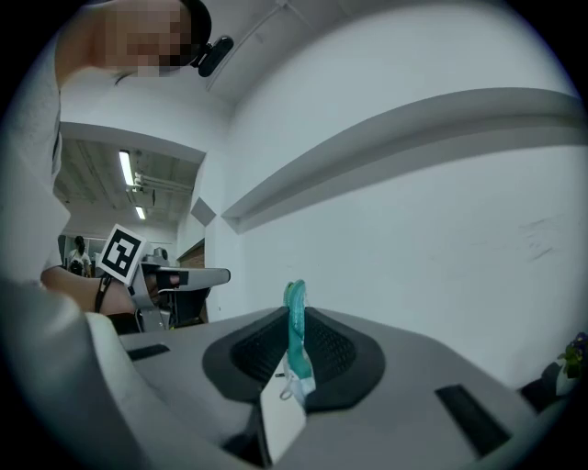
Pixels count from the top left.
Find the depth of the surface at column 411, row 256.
38.3cm
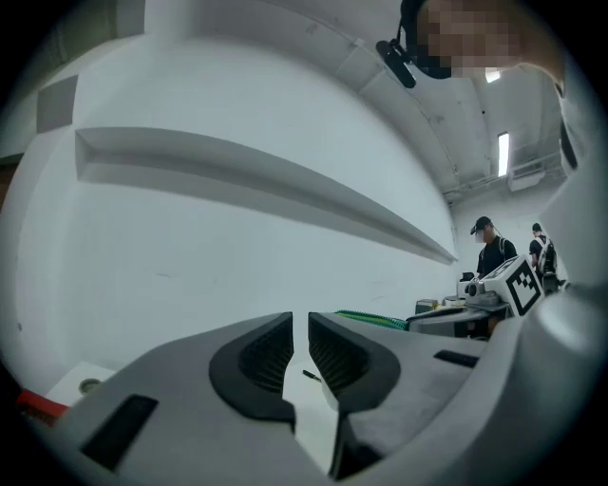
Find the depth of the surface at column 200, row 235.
44.2cm
